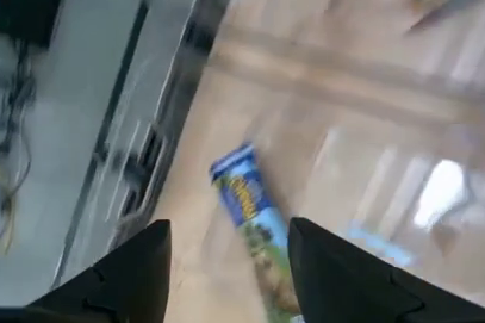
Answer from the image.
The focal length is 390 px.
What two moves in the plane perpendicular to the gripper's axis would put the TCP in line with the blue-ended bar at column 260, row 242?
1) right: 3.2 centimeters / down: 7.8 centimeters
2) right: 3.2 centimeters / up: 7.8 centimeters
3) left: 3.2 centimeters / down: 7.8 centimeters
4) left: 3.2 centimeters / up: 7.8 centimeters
1)
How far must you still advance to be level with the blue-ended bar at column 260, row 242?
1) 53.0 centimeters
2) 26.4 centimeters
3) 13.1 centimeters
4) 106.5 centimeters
3)
